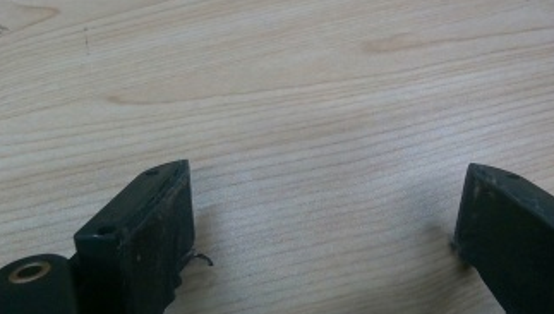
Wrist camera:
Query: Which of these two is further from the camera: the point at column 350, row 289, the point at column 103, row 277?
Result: point at column 350, row 289
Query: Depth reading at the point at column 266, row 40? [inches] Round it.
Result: 6
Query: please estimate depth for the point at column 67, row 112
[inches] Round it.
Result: 5
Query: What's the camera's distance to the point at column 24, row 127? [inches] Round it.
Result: 5
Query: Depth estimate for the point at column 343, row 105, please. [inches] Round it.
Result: 5
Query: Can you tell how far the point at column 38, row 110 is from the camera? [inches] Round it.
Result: 5
